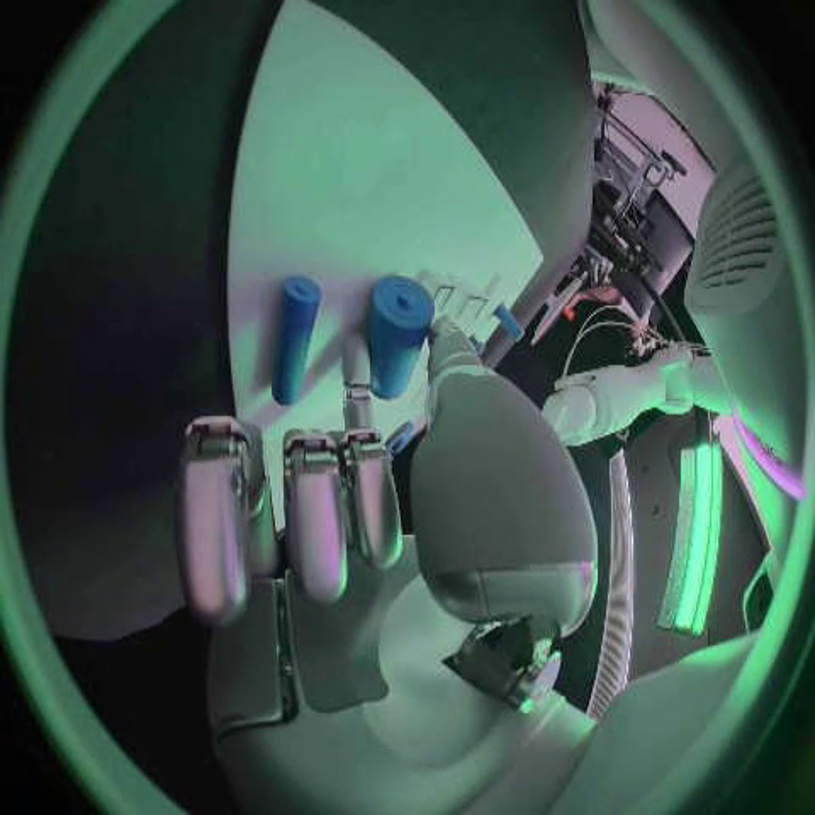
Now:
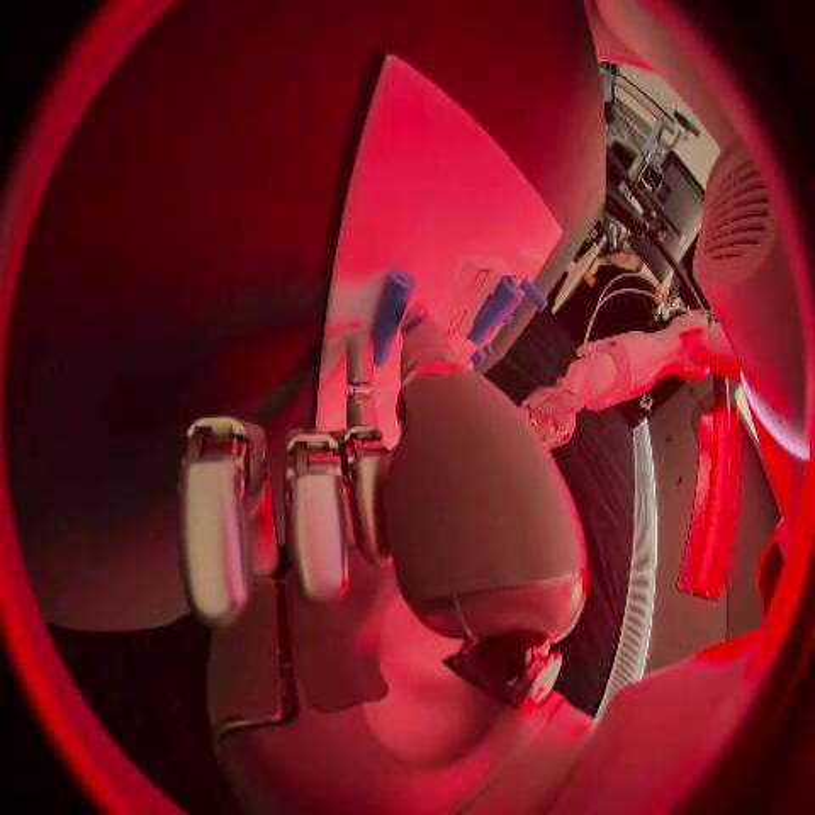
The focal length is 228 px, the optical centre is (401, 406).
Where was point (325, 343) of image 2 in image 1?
[237, 369]
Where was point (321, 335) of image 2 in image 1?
[233, 358]
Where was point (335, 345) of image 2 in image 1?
[252, 372]
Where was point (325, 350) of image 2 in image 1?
[239, 377]
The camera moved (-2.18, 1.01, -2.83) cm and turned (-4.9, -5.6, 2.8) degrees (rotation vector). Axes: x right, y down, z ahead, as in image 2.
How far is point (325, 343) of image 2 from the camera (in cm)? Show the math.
In image 1: (237, 369)
Lens distortion: too large to triangulate
Depth by eye ≈ 11.6 cm
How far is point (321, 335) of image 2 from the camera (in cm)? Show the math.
In image 1: (233, 358)
Lens distortion: too large to triangulate
Depth by eye ≈ 11.4 cm
